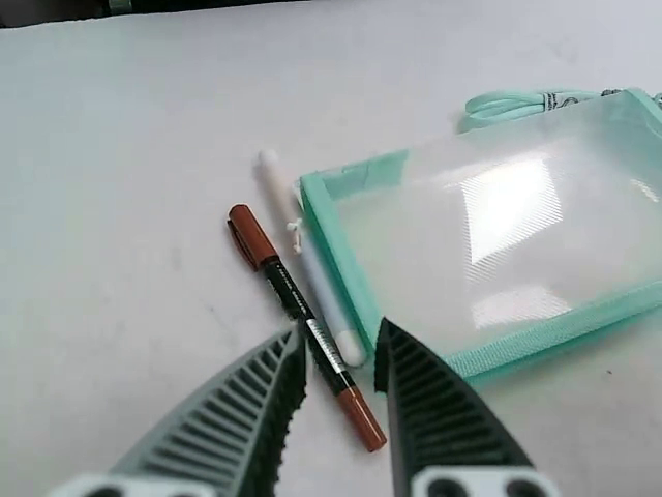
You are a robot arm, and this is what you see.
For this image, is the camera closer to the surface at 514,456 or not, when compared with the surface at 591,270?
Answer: Yes.
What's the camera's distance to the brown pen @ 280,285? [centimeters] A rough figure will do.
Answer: About 22 cm.
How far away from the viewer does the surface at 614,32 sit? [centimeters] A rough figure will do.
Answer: About 36 cm.
